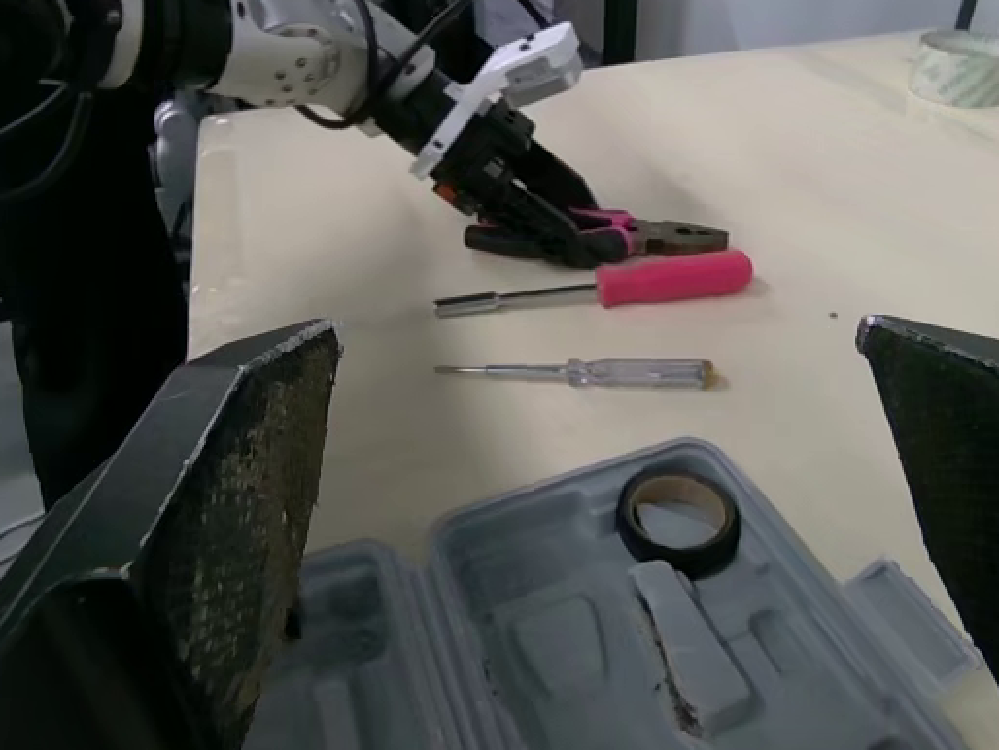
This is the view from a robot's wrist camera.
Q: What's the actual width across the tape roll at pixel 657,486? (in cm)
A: 4.5
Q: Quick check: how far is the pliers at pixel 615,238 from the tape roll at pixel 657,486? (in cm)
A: 17.6
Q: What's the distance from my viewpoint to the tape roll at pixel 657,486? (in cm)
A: 29.4
